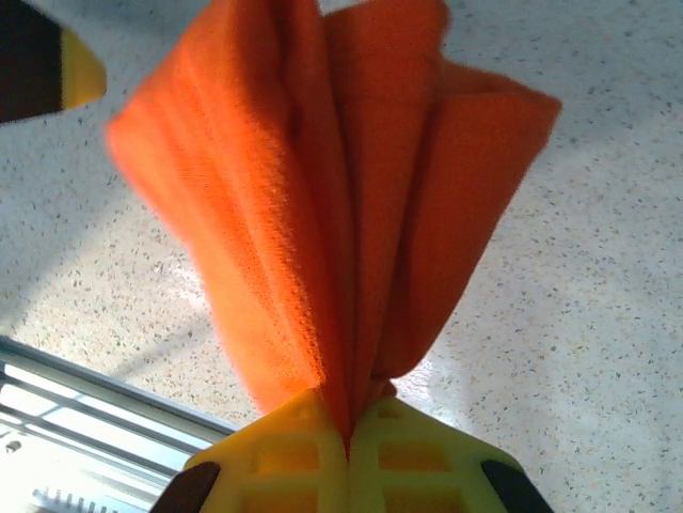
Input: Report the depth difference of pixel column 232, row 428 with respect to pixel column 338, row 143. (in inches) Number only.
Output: 9.9
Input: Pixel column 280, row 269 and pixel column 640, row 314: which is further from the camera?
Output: pixel column 640, row 314
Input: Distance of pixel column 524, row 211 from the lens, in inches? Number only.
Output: 11.0
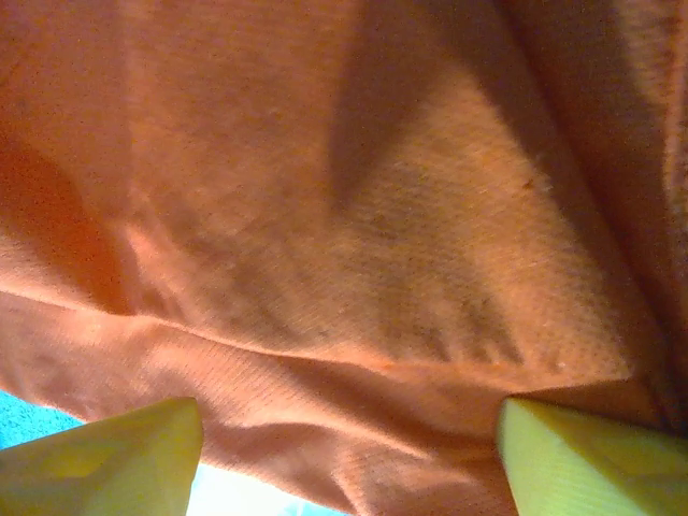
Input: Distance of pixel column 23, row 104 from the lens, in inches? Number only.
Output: 4.2
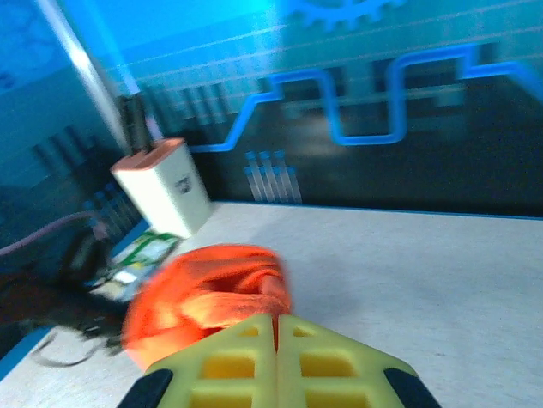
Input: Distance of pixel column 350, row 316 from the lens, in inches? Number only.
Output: 20.2
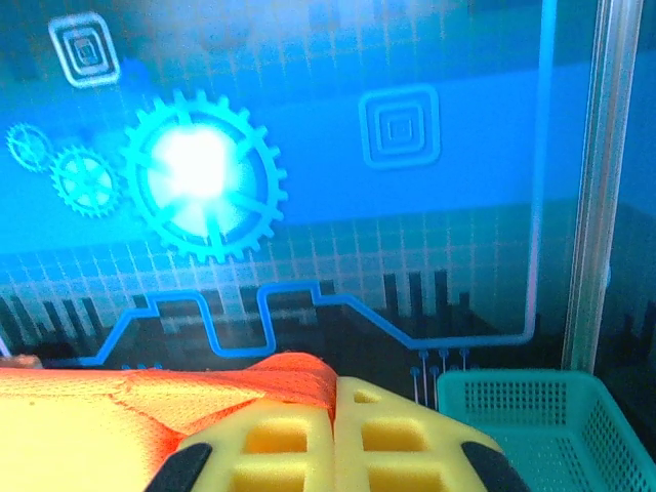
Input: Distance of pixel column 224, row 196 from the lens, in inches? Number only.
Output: 26.2
